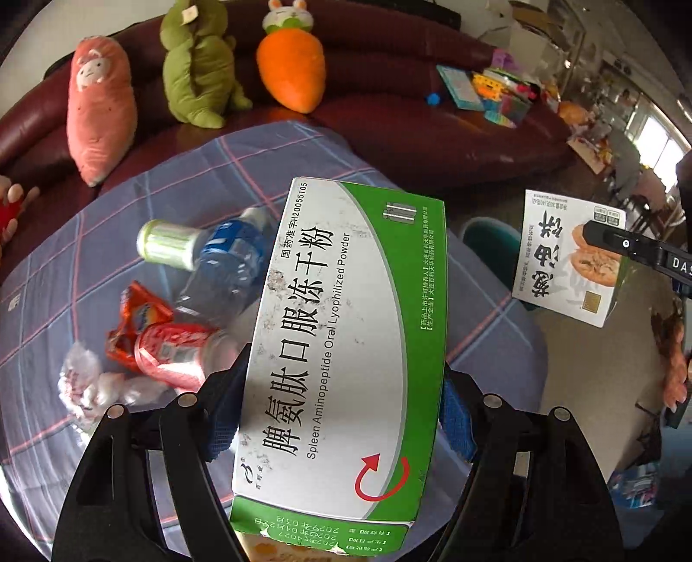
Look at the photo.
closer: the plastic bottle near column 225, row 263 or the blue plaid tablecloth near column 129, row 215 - the plastic bottle
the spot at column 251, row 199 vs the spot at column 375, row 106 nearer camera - the spot at column 251, row 199
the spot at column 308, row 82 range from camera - 0.70 m
